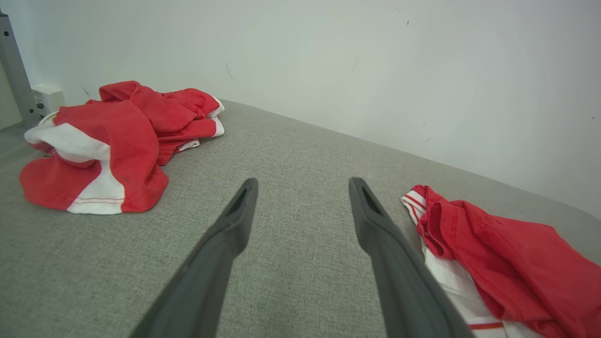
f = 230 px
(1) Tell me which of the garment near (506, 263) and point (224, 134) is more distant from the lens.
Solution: Point (224, 134).
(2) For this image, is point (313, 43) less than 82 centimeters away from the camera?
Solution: Yes.
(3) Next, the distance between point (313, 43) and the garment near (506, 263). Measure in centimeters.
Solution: Around 53.2 centimeters.
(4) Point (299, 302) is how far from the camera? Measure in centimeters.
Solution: Around 16.6 centimeters.
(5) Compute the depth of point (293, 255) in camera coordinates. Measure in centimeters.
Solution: Around 19.3 centimeters.
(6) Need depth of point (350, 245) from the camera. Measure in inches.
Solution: Around 8.4 inches.
